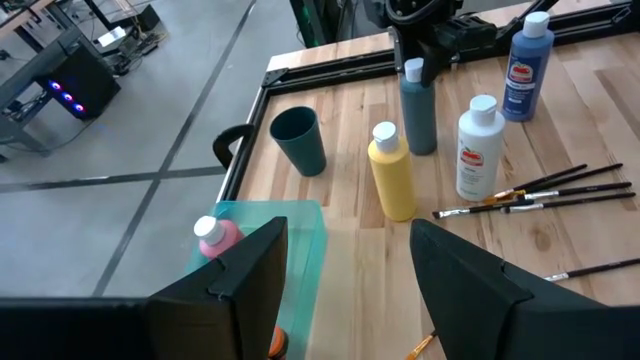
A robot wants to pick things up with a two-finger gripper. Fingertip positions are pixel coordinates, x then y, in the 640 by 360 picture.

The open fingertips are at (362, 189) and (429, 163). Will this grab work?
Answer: No

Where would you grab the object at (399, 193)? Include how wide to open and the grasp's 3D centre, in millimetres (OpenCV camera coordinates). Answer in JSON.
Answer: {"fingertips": [[359, 157], [418, 144]], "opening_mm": 71, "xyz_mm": [79, -38, 387]}

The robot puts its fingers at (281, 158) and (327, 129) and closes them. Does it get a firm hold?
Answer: Yes

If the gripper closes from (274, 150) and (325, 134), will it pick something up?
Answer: Yes

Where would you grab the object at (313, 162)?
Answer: [[274, 147], [323, 124]]

